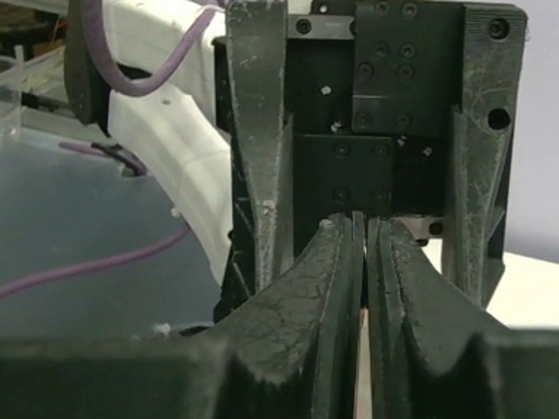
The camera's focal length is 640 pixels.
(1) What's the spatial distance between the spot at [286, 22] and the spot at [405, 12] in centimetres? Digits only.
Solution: 4.2
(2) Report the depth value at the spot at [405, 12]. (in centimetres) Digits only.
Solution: 21.7
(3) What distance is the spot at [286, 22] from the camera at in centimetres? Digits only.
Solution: 21.4
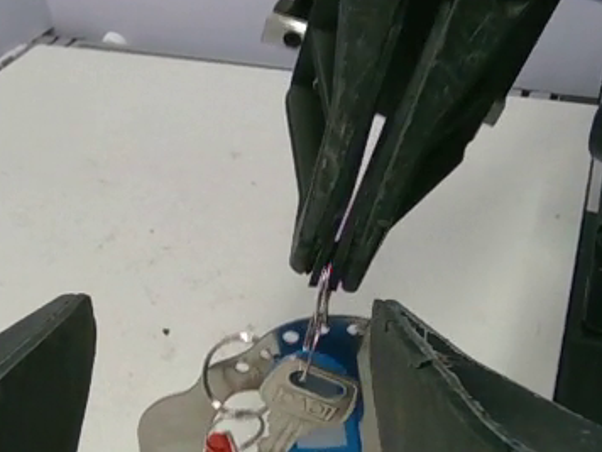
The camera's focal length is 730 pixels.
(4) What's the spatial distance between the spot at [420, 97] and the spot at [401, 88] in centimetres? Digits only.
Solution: 0.9
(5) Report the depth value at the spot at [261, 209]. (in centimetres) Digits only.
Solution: 64.6
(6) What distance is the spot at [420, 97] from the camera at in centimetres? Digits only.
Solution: 17.6
